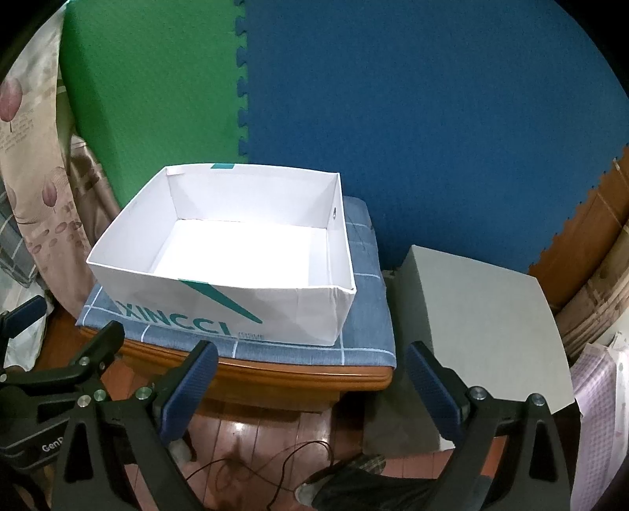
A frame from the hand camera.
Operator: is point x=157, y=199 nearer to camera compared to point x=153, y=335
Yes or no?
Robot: no
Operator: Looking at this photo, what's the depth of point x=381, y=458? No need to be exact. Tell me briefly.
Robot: About 53 cm.
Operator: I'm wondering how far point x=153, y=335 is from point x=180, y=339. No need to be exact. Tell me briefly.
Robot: The distance is about 4 cm.
